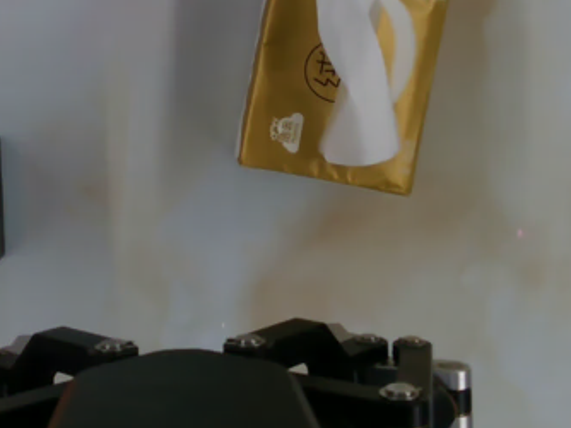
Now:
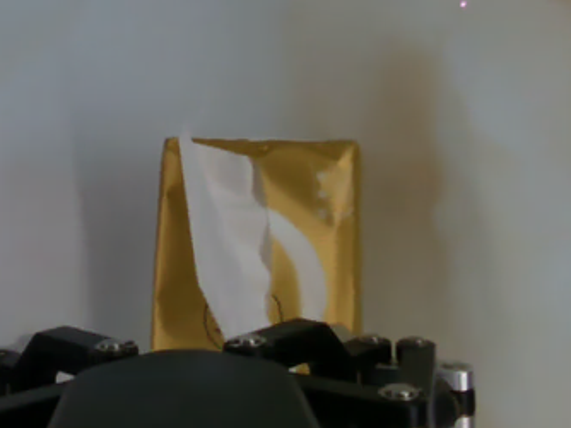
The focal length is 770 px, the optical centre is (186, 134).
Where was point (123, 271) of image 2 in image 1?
[209, 30]
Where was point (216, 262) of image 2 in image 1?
[339, 15]
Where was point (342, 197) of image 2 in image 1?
out of view
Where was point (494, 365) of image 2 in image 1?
[505, 151]
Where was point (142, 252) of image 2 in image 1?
[228, 16]
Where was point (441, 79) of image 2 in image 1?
out of view
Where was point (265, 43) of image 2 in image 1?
out of view
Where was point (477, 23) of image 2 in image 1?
out of view
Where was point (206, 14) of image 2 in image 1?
out of view
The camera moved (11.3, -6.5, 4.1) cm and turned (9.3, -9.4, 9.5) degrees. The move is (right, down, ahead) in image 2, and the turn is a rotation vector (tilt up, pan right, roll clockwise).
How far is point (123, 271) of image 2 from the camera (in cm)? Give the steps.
Match in image 1: (209, 30)
Lens distortion: small
With the camera's turn undone = (209, 30) rotated by (-9.3, 9.4, -9.5) degrees = (329, 142)
Disparity in x = 329 - 123 = 206 px
Pixels from centre = 329 - 186 = 143 px
Depth = (focal length * move right - pixels from centre * move ahead) / disparity = (770 * 11.3 - 143 * 4.1) / 206 = (8701 - 586.3) / 206 = 8114.7 / 206 = 39.4 cm
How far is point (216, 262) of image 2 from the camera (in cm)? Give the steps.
Match in image 1: (339, 15)
Lens distortion: small
With the camera's turn undone = (339, 15) rotated by (-9.3, 9.4, -9.5) degrees = (460, 103)
Disparity in x = 460 - 216 = 244 px
Pixels from centre = 460 - 186 = 274 px
Depth = (focal length * move right - pixels from centre * move ahead) / disparity = (770 * 11.3 - 274 * 4.1) / 244 = (8701 - 1123.4) / 244 = 7577.6 / 244 = 31.1 cm
